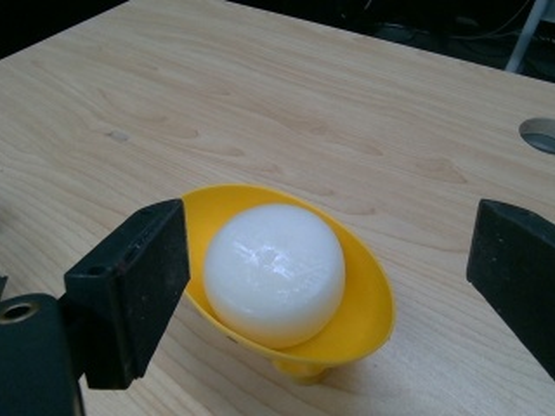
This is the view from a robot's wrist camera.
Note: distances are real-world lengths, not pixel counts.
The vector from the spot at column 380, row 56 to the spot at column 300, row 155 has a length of 17.8 centimeters.
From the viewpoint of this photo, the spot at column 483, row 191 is 26.7 centimeters away.
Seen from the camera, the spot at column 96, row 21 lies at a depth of 49.5 centimeters.
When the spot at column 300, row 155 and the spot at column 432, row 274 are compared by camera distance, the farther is the spot at column 300, row 155.
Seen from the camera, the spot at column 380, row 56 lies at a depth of 39.8 centimeters.
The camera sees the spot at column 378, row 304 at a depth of 16.6 centimeters.
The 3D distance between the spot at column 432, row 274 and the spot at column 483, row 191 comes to 8.6 centimeters.
